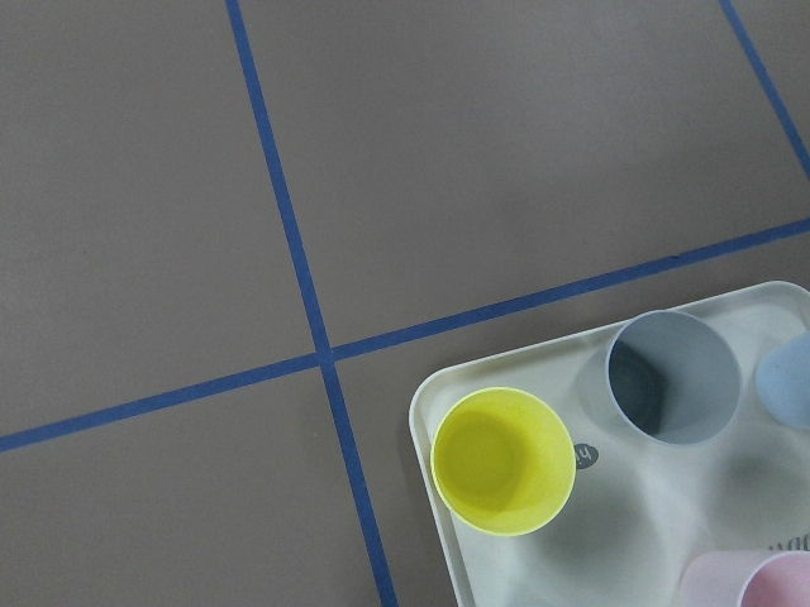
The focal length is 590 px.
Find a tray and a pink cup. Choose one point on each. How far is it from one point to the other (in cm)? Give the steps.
Tray: at (651, 506), depth ~ 38.4 cm
Pink cup: at (704, 581), depth ~ 34.8 cm
Offset across the image ~ 3.7 cm
Depth offset = 38.4 - 34.8 = 3.6 cm
Total distance = sqrt(offset across the image**2 + depth offset**2) = sqrt(3.7**2 + 3.6**2) = 5.2 cm
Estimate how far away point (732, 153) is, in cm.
45.8
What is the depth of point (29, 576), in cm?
36.6
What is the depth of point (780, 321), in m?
0.416
